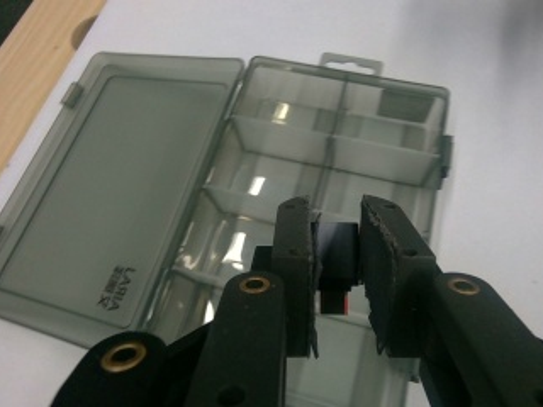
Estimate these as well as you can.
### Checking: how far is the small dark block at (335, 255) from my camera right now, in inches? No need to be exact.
In camera coordinates, the small dark block at (335, 255) has a depth of 4 in.

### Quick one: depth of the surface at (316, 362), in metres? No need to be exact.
The distance between the lens and the surface at (316, 362) is 0.21 m.

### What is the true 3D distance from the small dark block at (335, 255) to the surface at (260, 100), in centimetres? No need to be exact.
The Euclidean distance from the small dark block at (335, 255) to the surface at (260, 100) measures 21 cm.

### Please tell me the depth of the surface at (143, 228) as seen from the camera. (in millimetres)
The surface at (143, 228) sits 252 mm from the camera.

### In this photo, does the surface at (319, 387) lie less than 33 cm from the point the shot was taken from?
yes

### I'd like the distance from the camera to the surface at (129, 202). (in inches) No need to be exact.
The estimated depth of the surface at (129, 202) from the camera is 10 in.

